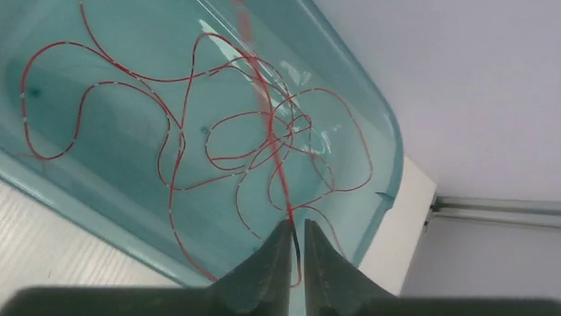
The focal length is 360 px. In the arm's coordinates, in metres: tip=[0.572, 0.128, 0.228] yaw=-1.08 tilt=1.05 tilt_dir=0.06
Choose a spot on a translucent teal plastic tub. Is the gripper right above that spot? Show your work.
Translucent teal plastic tub: at (104, 109)
Where the gripper would land: (157, 217)
Offset right in the image ~ -0.043 m
Offset up in the image ~ 0.089 m
Image right, in the arm's axes = (cos(yaw), sin(yaw)) = (cos(-1.08), sin(-1.08)) = (0.471, -0.882)
Image up, in the arm's axes = (-sin(yaw), cos(yaw)) = (0.882, 0.471)
Move = offset right * image right + offset up * image up = -0.043 * (0.471, -0.882) + 0.089 * (0.882, 0.471) = (0.058, 0.080) m
Goal = tip + move = (0.572, 0.128) + (0.058, 0.080) = (0.630, 0.208) m
Length of the move = sqrt(0.058**2 + 0.080**2) = 0.099 m
Lined up (within 0.02 m)? 0.099 >= 0.02, so no
